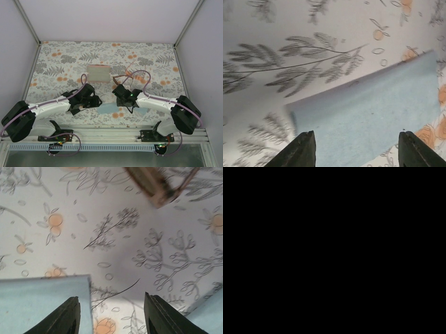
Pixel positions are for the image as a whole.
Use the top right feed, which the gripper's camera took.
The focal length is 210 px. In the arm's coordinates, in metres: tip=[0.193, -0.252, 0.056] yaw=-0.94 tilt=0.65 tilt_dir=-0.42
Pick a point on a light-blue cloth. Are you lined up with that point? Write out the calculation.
Light-blue cloth: at (374, 111)
Spot straight below the gripper: (314, 111)
Error right in the image ≈ 0.051 m
Error up in the image ≈ -0.010 m
Image right, in the arm's axes = (cos(yaw), sin(yaw)) = (cos(-0.94), sin(-0.94)) = (0.590, -0.808)
Image up, in the arm's axes = (-sin(yaw), cos(yaw)) = (0.808, 0.590)
Move = error right × image right + error up × image up = 0.051 × (0.590, -0.808) + (-0.010) × (0.808, 0.590) = (0.022, -0.047) m
New position = tip + move = (0.193, -0.252) + (0.022, -0.047) = (0.215, -0.299) m
Length of the move = √(0.022² + (-0.047)²) = 0.052 m
Lined up (within 0.02 m)? 0.052 ≥ 0.02, so no
